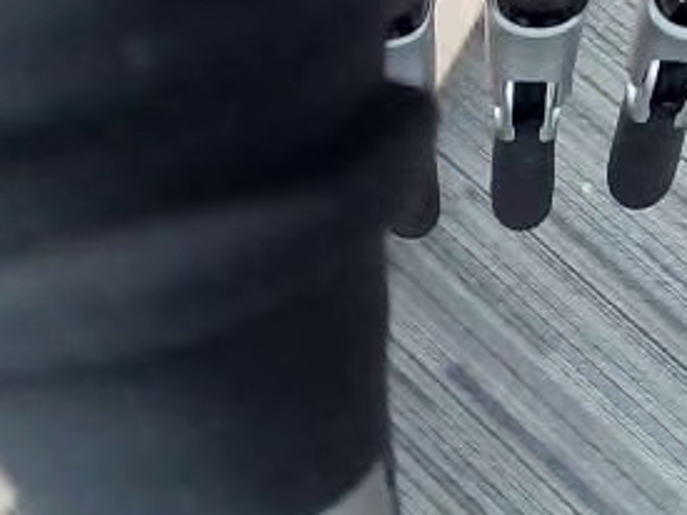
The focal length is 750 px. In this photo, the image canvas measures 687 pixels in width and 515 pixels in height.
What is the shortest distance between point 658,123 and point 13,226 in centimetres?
13.6

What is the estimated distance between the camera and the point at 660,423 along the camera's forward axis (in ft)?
1.786

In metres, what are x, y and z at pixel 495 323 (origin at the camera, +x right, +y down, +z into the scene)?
(0.123, 0.053, 0.602)

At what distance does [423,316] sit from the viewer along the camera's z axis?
62.4 centimetres

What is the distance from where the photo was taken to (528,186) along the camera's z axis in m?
0.177

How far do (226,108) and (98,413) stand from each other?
23mm

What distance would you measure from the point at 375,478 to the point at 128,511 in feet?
0.067

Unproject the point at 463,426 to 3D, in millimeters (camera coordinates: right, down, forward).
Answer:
(96, 136, 593)

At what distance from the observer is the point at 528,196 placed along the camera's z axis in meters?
0.180

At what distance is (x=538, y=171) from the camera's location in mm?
173

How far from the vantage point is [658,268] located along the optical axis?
1.869 ft

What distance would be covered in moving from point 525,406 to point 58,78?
0.571 meters

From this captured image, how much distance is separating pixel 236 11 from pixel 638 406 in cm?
57.0

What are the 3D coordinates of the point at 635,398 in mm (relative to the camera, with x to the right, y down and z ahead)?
(226, 107, 554)

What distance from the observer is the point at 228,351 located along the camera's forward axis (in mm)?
53

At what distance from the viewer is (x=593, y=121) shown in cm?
61.0

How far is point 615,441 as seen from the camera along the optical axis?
552mm
